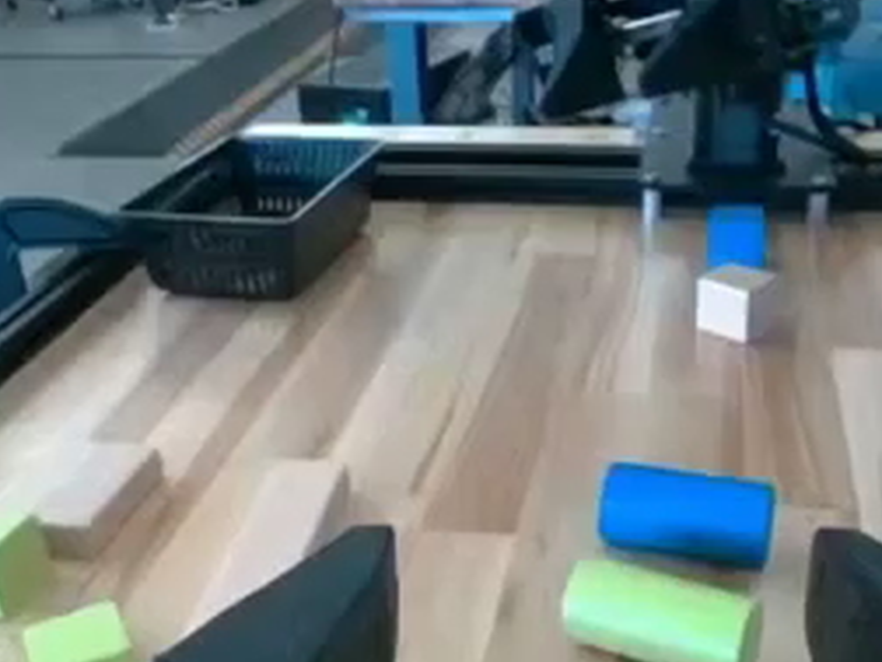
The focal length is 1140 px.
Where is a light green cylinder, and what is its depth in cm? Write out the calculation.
Location: (677, 625)
Edges: (569, 592), (753, 647)
Apparent span = sqrt((753 - 569)**2 + (647 - 592)**2) = 192 px
Physical span ~ 6.3 cm
Distance = focal length * physical span / apparent span = 1140 * 6.3 / 192 = 37.4 cm
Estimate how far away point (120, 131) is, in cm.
392.4
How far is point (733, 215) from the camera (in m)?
0.687
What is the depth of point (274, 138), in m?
0.788
